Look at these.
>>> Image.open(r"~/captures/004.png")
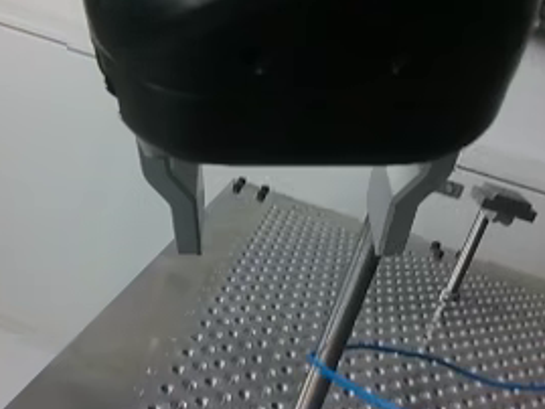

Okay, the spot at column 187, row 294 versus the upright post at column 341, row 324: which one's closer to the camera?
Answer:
upright post at column 341, row 324
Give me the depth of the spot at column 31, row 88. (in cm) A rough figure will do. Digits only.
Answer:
125
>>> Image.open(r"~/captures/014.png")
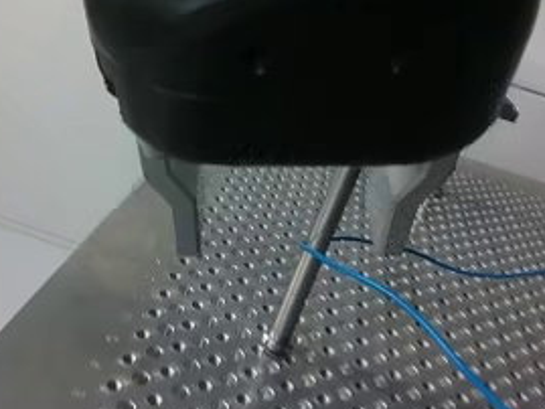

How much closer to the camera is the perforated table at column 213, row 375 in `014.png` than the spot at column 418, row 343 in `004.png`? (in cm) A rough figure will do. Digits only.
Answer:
17
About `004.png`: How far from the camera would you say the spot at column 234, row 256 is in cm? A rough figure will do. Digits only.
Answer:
53
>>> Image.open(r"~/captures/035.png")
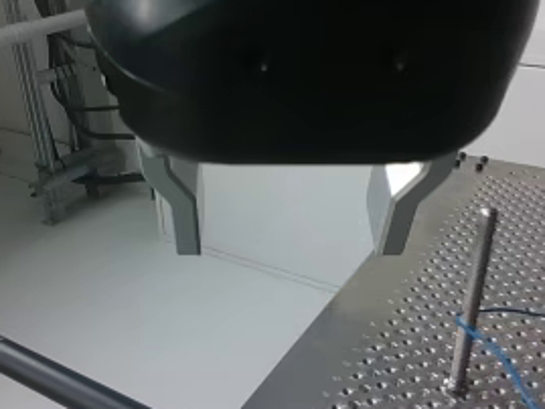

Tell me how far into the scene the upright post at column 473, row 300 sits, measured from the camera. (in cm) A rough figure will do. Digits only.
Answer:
45
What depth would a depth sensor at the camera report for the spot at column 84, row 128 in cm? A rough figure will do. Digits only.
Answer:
215
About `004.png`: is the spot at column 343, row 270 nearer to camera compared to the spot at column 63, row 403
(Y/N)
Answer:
N.
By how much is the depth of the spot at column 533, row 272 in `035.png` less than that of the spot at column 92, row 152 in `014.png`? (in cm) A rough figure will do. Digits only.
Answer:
72
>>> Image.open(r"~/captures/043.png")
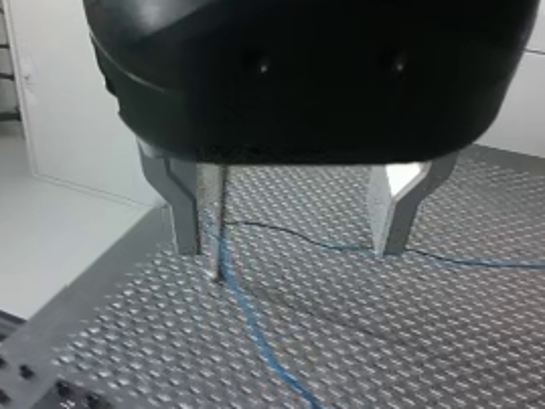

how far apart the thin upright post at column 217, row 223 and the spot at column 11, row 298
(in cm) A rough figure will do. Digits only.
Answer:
117
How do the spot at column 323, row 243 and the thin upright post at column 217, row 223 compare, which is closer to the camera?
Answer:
thin upright post at column 217, row 223
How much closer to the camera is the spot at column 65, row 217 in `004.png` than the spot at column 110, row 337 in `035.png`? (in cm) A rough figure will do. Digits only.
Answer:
27
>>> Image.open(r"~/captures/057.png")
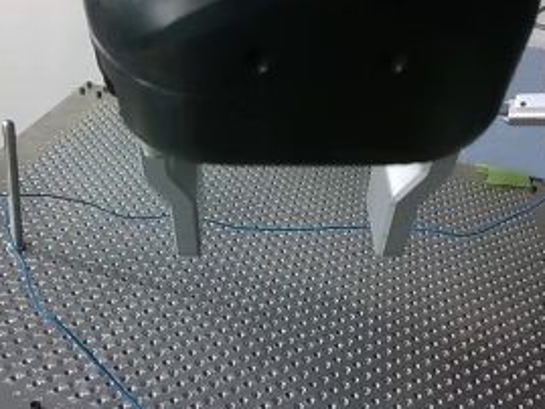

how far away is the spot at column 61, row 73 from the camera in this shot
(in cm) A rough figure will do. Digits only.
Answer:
159
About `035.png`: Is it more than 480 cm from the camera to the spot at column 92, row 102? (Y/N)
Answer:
N.
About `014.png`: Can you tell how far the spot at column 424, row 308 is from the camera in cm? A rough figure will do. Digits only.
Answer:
43
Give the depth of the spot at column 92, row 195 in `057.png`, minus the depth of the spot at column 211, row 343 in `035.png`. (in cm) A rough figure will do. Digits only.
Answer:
-76
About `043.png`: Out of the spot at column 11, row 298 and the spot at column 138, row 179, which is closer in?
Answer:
spot at column 11, row 298
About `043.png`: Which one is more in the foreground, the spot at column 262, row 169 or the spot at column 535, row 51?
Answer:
spot at column 262, row 169
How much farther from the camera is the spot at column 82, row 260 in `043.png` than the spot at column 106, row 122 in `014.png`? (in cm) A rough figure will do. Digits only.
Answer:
41
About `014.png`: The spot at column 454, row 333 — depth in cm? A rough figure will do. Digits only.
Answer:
42
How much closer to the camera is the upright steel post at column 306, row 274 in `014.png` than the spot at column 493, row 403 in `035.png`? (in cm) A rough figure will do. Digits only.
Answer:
15
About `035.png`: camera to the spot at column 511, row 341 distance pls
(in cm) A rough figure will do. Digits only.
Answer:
54
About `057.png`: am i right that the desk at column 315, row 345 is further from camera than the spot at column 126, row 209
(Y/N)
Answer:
N.
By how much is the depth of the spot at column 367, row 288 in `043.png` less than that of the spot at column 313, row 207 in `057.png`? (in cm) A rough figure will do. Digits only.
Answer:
20
